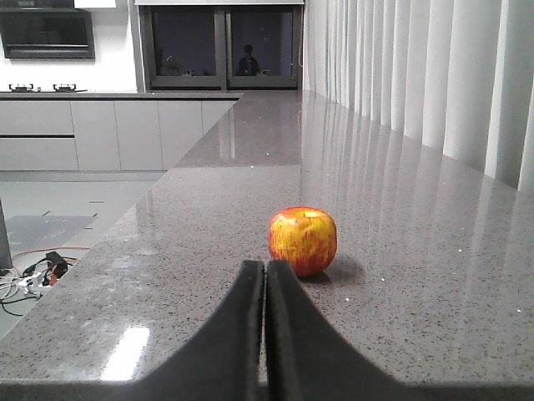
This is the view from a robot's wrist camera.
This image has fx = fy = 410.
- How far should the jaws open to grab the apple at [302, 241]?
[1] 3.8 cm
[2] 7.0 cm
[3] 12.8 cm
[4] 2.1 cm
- 2
